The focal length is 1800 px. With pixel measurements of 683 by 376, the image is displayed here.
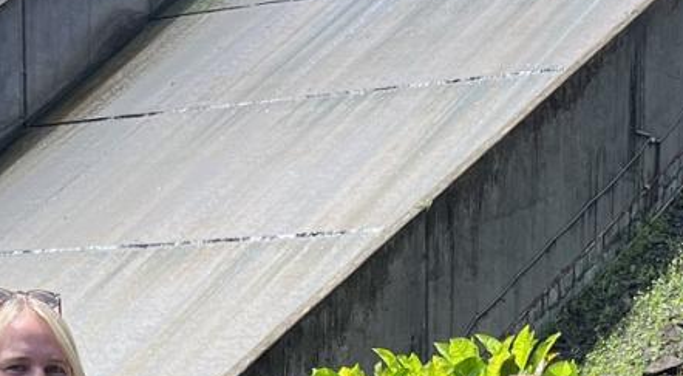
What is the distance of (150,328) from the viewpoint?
1356cm

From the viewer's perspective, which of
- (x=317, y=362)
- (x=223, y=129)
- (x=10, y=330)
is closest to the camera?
(x=10, y=330)

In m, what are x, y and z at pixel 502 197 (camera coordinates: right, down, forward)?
(1.23, 0.07, 13.72)

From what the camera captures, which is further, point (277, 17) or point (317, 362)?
point (277, 17)

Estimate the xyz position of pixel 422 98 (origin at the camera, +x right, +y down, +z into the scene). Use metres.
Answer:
(0.73, -0.81, 16.32)

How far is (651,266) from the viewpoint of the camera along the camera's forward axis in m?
14.1

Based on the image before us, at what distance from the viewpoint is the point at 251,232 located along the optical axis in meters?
14.7

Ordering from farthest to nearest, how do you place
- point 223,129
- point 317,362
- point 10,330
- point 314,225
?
1. point 223,129
2. point 314,225
3. point 317,362
4. point 10,330

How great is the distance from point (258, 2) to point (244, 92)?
2.89 m

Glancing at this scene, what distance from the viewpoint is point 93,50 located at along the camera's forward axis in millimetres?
21046

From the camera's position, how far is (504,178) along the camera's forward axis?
13709 millimetres

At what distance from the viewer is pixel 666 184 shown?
15.1 meters

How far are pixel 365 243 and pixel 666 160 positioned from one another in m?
3.17

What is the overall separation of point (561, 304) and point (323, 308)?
2.72m

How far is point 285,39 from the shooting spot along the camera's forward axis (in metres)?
19.2

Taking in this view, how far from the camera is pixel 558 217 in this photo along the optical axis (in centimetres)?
1420

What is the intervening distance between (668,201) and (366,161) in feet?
8.39

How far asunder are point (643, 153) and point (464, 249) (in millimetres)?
2335

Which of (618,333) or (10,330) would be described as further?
(618,333)

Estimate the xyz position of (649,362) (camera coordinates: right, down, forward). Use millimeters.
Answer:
(2156, 1221, 12487)

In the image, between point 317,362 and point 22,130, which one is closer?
point 317,362

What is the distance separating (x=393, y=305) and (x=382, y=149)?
2.90m

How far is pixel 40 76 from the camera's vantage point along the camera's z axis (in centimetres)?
2036
